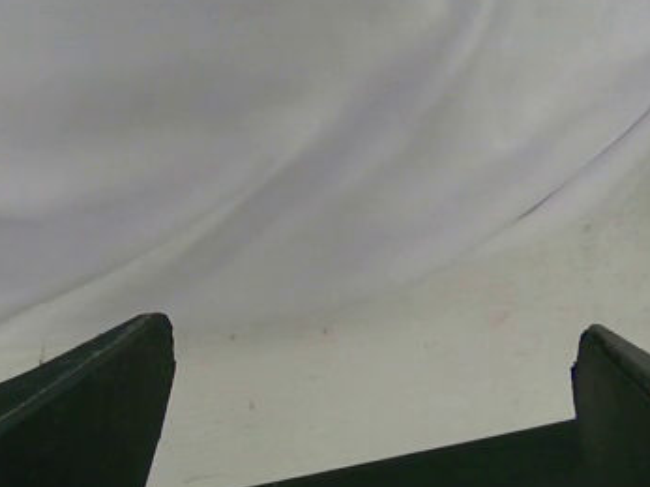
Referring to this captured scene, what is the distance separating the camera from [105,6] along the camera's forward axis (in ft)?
0.664

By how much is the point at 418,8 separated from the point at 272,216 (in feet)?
0.267

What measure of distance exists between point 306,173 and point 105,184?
6.2cm

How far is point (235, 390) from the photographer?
27.6cm

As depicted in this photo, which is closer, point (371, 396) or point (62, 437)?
point (62, 437)

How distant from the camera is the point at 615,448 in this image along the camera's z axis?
116 mm

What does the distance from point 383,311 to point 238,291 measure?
58mm

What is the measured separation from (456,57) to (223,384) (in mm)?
142

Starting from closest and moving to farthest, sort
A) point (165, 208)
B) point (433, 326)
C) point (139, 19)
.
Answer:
point (139, 19) → point (165, 208) → point (433, 326)

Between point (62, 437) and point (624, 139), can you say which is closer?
point (62, 437)

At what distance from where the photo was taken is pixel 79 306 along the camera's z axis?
240 millimetres

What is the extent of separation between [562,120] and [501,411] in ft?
0.453

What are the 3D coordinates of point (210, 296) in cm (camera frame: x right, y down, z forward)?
(-3.8, 1.8, 25.4)

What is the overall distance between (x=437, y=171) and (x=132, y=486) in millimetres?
163

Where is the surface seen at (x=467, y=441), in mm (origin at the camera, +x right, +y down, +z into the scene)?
(65, 91, 333)

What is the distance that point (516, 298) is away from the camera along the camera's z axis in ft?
0.990

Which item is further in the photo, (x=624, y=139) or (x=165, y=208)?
(x=624, y=139)

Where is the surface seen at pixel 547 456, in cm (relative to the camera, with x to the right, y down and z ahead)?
(11.1, 10.6, 35.8)

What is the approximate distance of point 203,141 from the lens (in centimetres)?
22.8

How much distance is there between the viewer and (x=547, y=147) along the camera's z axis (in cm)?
27.0

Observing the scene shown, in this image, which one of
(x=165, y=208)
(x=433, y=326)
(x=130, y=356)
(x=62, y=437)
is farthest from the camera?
(x=433, y=326)

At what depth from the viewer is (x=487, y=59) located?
24.6 centimetres

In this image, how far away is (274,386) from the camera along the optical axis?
281 mm
